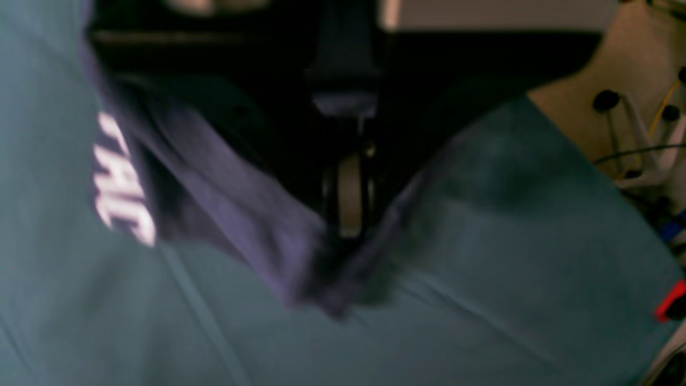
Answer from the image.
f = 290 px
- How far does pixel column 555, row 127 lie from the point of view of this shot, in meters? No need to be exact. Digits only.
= 0.25
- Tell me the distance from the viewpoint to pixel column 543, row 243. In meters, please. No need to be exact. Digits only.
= 0.28
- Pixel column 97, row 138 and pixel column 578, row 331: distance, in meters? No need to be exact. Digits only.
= 0.49
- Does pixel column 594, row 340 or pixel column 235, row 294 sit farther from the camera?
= pixel column 594, row 340
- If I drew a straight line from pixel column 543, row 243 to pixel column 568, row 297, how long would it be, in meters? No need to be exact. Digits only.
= 0.08
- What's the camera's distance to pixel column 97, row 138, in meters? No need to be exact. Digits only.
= 0.19
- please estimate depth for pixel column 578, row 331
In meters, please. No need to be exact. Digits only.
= 0.33
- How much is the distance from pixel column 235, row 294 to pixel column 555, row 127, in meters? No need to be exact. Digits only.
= 0.30
